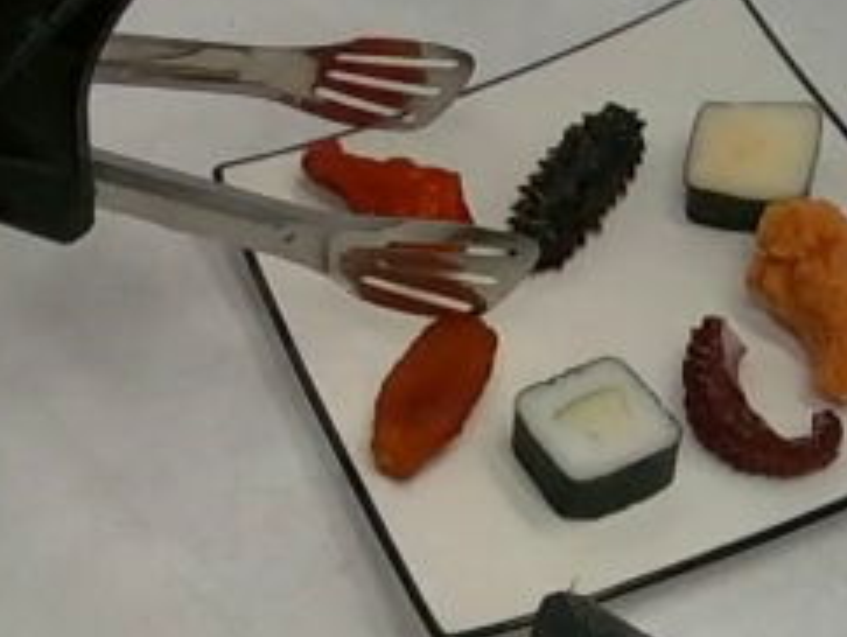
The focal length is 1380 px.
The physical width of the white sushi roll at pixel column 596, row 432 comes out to 4.5 centimetres.
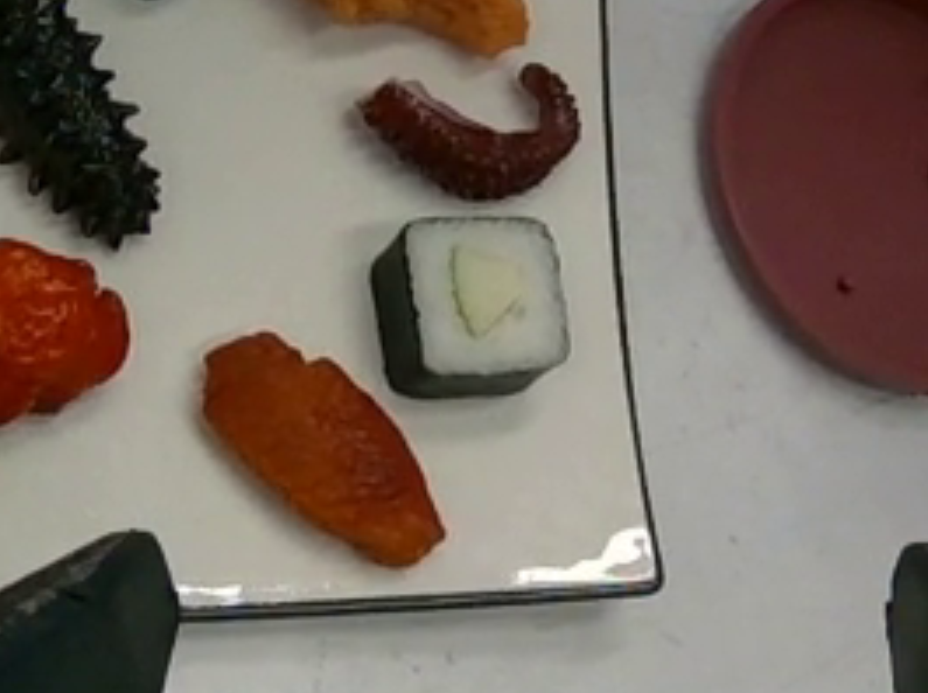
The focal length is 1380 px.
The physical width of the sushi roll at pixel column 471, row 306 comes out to 4.6 centimetres.
